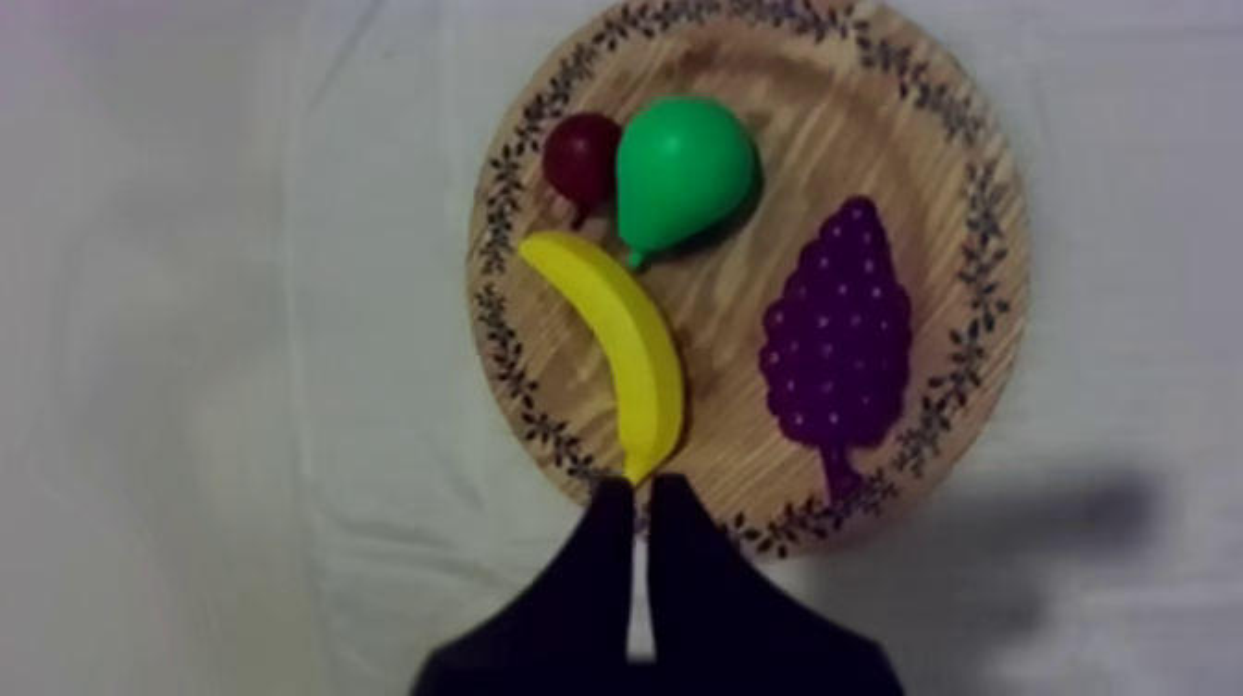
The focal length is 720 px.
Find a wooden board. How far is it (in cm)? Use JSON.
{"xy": [857, 100], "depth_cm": 33.5}
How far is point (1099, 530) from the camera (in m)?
0.29
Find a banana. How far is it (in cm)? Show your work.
Location: (605, 295)
Opposite edges: (566, 234), (671, 454)
Apparent size = √((671 − 566)² + (454 − 234)²) = 244 px
Physical size ≈ 13.4 cm
Distance = focal length × physical size / apparent size = 720 × 13.4 / 244 = 39.5 cm
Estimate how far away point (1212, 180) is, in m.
0.25
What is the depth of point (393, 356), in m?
0.51
